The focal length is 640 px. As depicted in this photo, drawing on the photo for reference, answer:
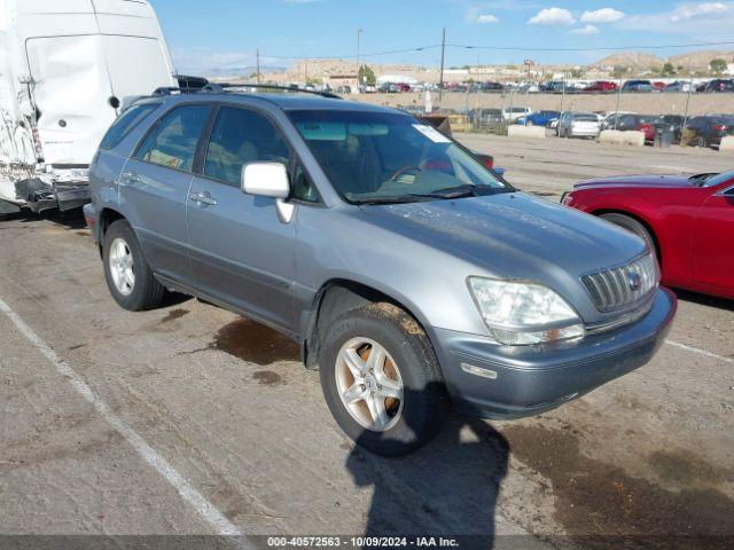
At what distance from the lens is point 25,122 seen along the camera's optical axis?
8.12 m

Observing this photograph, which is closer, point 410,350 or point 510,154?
point 410,350

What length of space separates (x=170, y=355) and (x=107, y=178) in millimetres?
1715

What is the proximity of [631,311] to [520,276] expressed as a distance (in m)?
0.79

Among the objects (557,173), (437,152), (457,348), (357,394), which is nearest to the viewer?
(457,348)

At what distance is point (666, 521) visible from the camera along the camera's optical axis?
291 centimetres

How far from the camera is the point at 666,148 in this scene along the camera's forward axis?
27484 millimetres

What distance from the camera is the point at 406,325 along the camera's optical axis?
311 centimetres

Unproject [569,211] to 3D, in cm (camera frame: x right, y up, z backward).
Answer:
(127, 40, -400)

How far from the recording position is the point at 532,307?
2.90 m

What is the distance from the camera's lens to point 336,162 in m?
3.81

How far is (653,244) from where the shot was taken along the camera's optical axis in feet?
19.2

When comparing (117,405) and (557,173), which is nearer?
(117,405)

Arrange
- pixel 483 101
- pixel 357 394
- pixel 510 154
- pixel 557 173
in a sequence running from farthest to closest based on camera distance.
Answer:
pixel 483 101
pixel 510 154
pixel 557 173
pixel 357 394

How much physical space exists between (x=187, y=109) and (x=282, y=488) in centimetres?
295

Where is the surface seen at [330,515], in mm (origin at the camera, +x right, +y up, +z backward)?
(-165, -1094, -2896)

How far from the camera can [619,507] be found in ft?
9.85

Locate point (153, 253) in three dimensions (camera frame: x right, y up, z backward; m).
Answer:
(-1.64, 0.16, -4.88)

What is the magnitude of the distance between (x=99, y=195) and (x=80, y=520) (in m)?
3.30

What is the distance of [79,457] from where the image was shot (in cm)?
329

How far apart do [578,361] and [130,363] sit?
9.95 ft

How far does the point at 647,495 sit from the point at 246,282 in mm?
2537

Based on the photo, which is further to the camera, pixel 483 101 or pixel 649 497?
pixel 483 101
